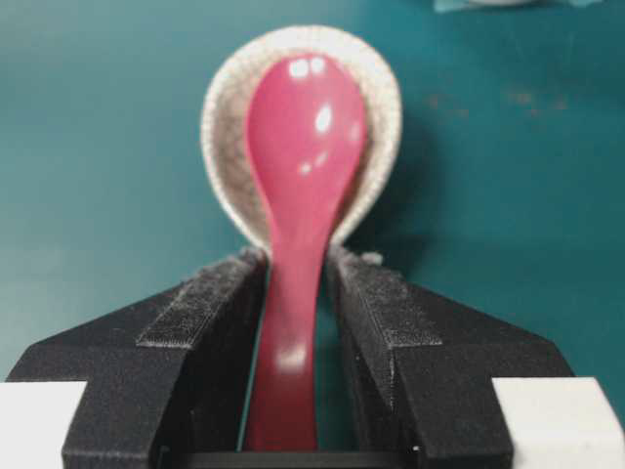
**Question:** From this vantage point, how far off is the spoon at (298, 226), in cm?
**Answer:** 18.6

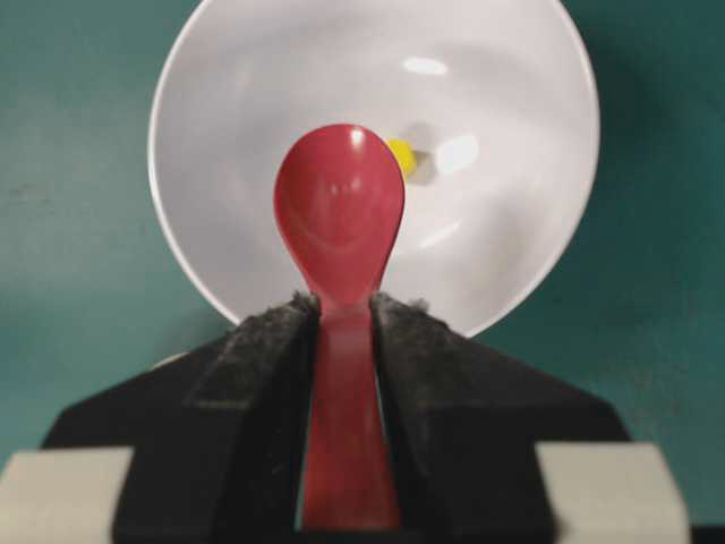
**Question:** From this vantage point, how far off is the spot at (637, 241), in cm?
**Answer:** 29.4

